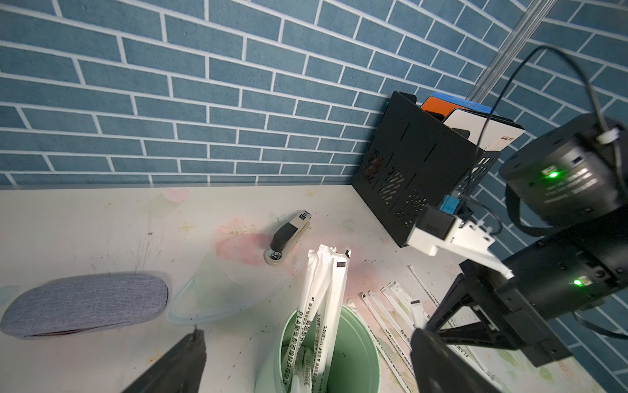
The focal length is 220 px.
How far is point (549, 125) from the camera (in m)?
0.568
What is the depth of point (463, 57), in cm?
60.1
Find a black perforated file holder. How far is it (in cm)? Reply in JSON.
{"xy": [417, 157], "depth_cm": 51.4}
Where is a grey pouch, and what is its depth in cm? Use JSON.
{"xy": [96, 302], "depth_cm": 28.5}
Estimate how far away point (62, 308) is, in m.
0.270
